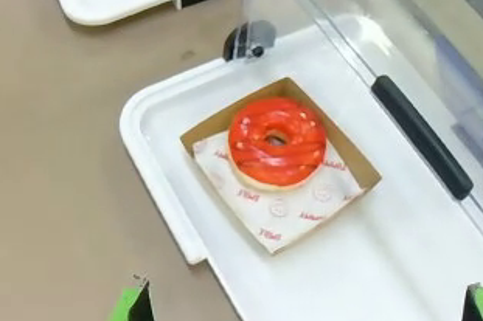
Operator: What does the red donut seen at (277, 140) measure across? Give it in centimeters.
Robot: 8.8
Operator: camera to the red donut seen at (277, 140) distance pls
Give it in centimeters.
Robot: 51.9
